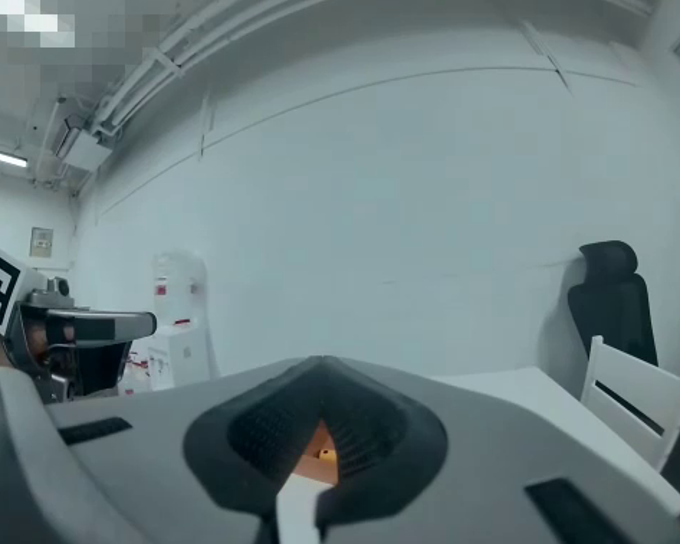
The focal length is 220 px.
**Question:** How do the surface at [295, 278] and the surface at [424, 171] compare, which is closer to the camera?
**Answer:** the surface at [424, 171]

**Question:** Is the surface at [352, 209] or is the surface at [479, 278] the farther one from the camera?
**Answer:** the surface at [352, 209]

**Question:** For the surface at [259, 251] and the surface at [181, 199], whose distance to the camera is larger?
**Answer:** the surface at [181, 199]

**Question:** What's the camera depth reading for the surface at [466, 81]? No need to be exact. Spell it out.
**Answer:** eighty centimetres

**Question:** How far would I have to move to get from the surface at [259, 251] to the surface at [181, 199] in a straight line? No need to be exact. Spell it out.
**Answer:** ninety-one centimetres

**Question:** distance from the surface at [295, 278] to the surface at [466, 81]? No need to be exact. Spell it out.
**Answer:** one hundred thirty-eight centimetres

